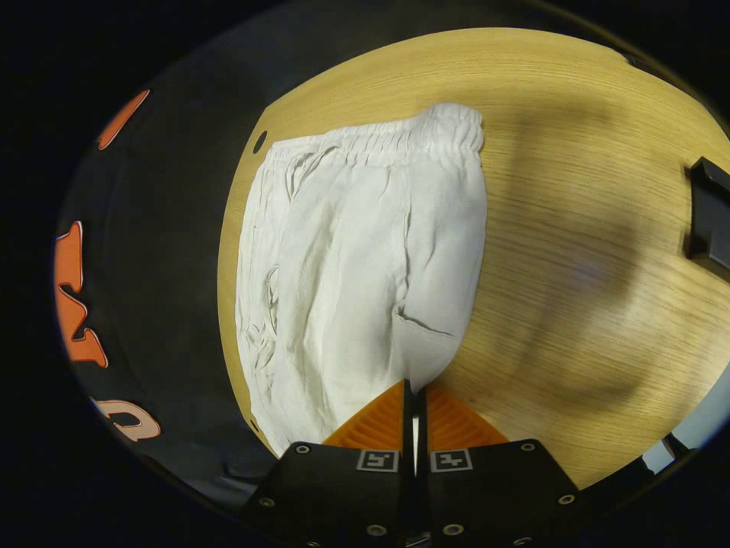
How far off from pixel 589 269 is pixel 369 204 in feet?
0.418

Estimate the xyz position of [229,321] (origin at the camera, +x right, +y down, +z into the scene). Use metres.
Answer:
(-0.302, 0.112, 0.464)

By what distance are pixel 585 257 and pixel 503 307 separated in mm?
48

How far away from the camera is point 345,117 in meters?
0.198

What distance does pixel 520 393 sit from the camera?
0.297ft

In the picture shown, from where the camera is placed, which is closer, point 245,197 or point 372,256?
point 372,256

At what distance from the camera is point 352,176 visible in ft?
0.528

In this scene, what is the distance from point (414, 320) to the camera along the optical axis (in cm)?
12.0

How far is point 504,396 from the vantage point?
0.097m

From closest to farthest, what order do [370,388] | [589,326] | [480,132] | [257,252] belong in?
[589,326] → [480,132] → [370,388] → [257,252]

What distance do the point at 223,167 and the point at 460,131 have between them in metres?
0.563

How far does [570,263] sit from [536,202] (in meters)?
0.036

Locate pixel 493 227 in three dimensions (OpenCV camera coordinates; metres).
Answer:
(0.061, -0.027, 0.104)

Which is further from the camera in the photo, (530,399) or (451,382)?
(451,382)

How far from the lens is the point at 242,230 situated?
0.335m

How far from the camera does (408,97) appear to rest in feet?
0.474

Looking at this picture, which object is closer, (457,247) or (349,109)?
(457,247)

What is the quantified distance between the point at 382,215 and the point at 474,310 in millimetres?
79

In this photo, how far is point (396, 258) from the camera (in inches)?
4.94

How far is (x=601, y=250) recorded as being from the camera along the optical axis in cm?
6.6

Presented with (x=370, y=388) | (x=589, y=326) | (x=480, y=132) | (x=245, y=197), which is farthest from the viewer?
(x=245, y=197)

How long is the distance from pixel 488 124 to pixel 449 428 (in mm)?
175

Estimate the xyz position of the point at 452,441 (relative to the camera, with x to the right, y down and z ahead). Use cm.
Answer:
(2.9, 7.1, 6.5)
